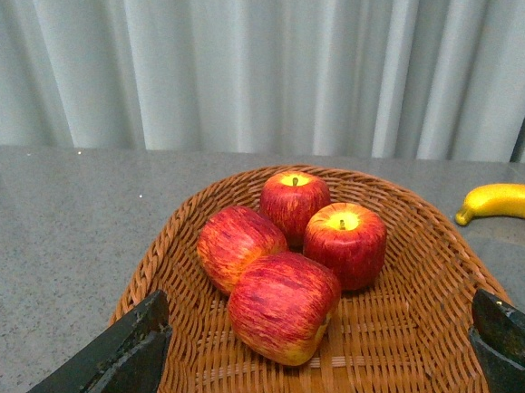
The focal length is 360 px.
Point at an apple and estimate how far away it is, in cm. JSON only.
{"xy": [283, 303], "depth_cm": 21.5}
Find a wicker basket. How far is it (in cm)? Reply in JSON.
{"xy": [393, 367], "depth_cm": 24.4}
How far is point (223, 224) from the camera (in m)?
0.272
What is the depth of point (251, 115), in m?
0.603
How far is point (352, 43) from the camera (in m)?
0.557
